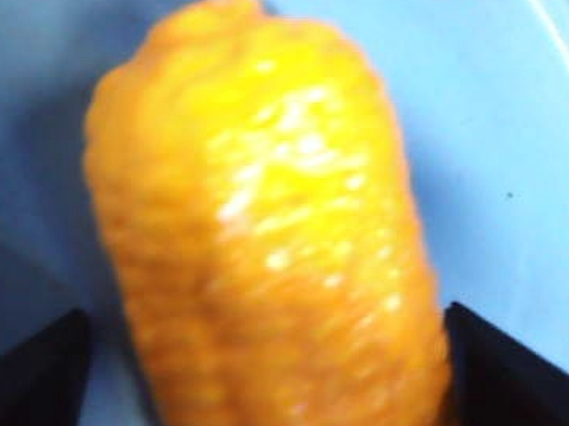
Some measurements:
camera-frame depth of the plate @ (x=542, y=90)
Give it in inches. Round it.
6 inches
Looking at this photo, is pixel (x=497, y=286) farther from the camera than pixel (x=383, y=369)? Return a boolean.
True
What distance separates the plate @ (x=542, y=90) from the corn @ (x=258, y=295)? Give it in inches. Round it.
4 inches
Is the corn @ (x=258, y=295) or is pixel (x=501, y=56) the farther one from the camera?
Pixel (x=501, y=56)
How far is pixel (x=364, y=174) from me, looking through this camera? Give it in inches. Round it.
4 inches
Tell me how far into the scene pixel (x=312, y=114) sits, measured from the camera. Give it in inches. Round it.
4 inches
